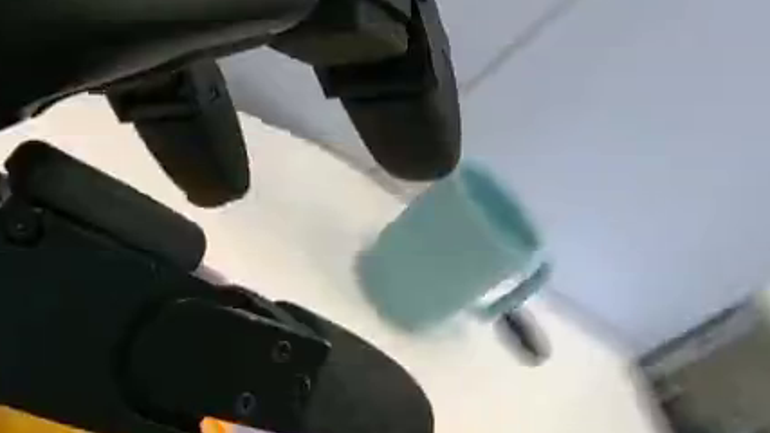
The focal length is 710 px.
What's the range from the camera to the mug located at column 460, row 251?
The depth is 41.9 cm.
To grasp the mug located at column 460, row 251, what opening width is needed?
Just about 11.3 cm.
